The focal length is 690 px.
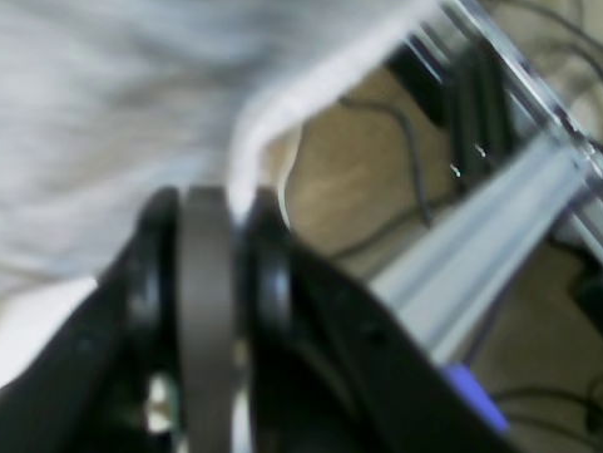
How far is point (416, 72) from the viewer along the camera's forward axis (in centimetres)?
84.9

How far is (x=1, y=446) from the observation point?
6.3 cm

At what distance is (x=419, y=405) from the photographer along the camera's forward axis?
2.83 inches

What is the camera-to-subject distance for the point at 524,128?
2.428 feet

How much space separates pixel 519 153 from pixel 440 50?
197 mm

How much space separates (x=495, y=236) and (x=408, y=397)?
0.49 metres

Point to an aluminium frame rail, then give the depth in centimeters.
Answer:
(555, 196), 68.1 centimeters

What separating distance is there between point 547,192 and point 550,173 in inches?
1.56

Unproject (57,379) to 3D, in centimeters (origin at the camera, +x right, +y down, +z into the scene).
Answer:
(-2.8, 1.7, 7.4)

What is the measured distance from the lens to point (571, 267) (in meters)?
0.87

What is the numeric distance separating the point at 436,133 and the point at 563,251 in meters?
0.21

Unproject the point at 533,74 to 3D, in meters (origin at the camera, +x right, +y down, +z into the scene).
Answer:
(0.256, -0.168, 0.815)

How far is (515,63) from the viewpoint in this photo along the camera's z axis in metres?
0.81

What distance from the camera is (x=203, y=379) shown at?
0.306 feet

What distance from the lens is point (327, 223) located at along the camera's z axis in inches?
39.98
